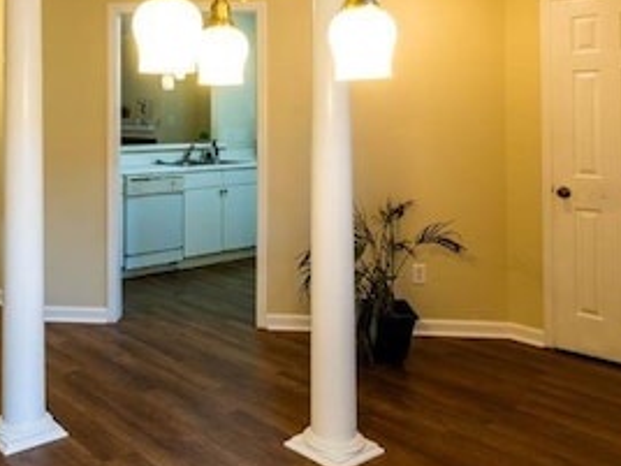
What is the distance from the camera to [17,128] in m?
2.59

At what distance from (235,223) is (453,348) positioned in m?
2.86

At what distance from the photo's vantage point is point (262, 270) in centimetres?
444

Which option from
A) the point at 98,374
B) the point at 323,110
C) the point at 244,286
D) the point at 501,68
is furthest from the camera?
the point at 244,286

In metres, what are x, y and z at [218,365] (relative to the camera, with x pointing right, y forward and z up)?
(-0.53, 3.79, -0.73)

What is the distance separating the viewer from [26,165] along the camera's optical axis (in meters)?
2.63

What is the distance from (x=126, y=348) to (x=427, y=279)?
192 cm

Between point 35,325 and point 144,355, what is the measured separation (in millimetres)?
1160

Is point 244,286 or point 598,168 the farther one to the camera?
point 244,286

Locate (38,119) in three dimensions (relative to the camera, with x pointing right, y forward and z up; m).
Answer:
(-1.14, 2.64, 0.47)

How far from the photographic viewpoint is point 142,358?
12.6 feet

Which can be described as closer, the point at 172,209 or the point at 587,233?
the point at 587,233

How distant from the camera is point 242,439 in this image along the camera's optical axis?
2919mm

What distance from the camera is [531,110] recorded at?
4.22 m

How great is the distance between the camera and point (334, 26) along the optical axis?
1.27 m

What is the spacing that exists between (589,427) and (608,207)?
4.41 ft

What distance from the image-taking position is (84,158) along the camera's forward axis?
4296 mm

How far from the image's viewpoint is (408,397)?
347 centimetres

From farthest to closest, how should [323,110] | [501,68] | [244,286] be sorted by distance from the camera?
[244,286], [501,68], [323,110]

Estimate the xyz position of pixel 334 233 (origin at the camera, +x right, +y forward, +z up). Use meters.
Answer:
(0.08, 2.77, 0.01)

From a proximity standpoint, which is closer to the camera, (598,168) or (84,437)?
(84,437)

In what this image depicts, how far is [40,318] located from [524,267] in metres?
2.90

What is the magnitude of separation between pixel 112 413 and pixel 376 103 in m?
2.41
